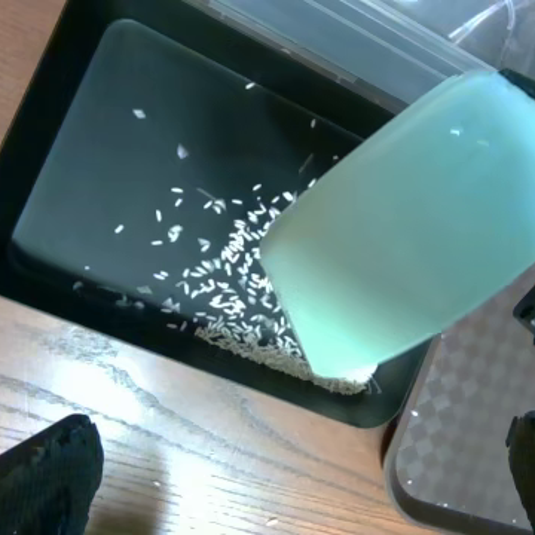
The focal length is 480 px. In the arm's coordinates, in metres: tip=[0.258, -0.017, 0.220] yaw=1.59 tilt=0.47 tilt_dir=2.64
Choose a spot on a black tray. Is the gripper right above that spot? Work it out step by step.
Black tray: pixel (46, 253)
Going straight down, the gripper lands at: (215, 301)
Error right in the picture ≈ -0.102 m
Error up in the picture ≈ 0.031 m
Picture right, in the arm's axes = (cos(yaw), sin(yaw)) = (cos(1.59), sin(1.59)) = (-0.019, 1.000)
Picture up, in the arm's axes = (-sin(yaw), cos(yaw)) = (-1.000, -0.019)
Move = error right * picture right + error up * picture up = -0.102 * (-0.019, 1.000) + 0.031 * (-1.000, -0.019) = (-0.029, -0.103) m
Goal = tip + move = (0.258, -0.017) + (-0.029, -0.103) = (0.229, -0.120) m
Length of the move = sqrt((-0.029)^2 + (-0.103)^2) = 0.107 m
Lined up (within 0.02 m)? 0.107 >= 0.02, so no
